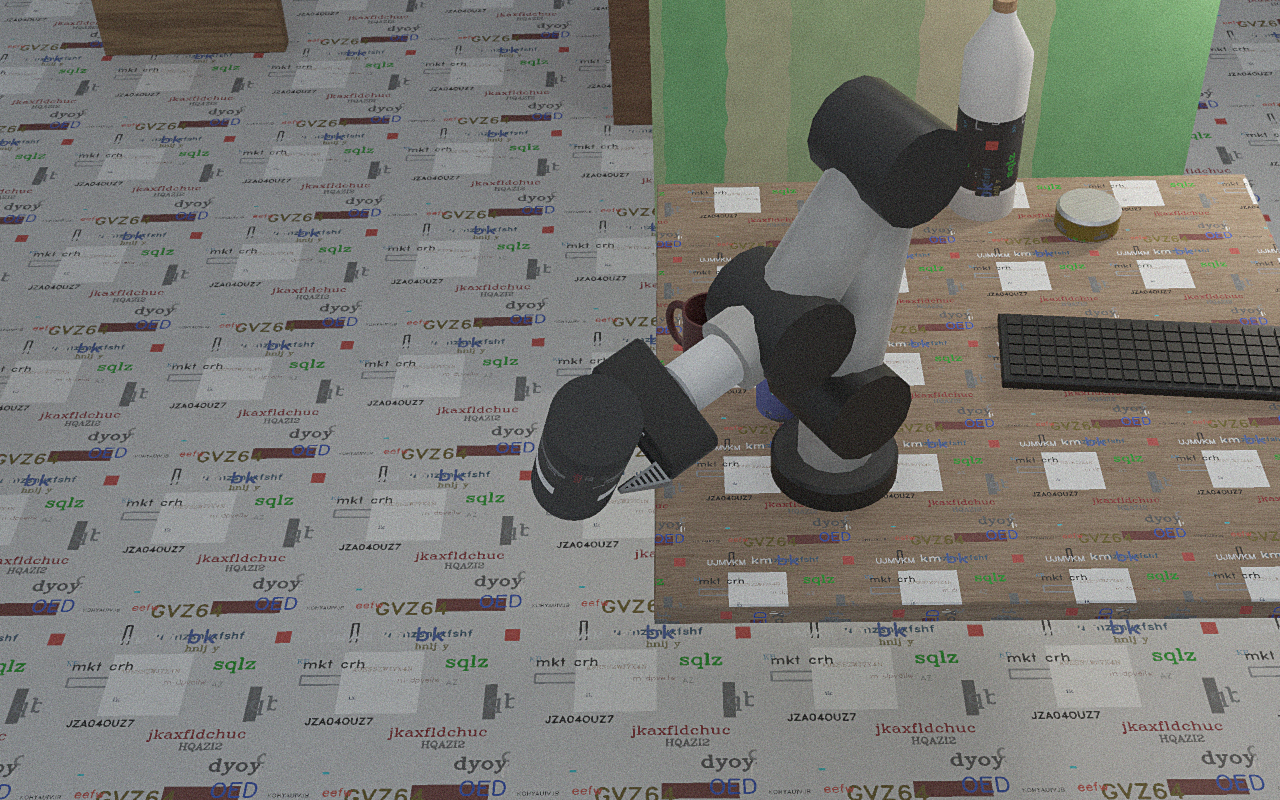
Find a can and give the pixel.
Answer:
(1087,215)

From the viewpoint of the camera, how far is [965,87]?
7.315 feet

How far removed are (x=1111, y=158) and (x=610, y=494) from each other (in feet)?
4.336

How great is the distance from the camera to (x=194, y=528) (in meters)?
2.852

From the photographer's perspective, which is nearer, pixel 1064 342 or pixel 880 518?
pixel 880 518

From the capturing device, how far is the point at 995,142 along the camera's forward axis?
2.251 m

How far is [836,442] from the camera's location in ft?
6.073

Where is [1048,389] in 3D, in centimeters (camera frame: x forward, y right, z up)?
(207.0, 48.7, 1.3)

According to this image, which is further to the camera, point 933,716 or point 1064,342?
point 933,716

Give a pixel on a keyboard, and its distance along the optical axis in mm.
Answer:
(1140, 357), 2087 mm

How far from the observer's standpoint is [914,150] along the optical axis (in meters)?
1.653

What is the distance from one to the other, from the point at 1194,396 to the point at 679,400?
0.688 m

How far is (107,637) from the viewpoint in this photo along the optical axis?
8.788ft

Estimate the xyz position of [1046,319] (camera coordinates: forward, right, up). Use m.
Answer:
(2.146, 0.503, 0.100)

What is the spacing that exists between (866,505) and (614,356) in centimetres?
36.4

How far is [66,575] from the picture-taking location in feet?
9.121

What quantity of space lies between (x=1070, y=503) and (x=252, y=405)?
1.642 m

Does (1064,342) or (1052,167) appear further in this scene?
(1052,167)

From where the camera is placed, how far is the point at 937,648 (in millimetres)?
2615
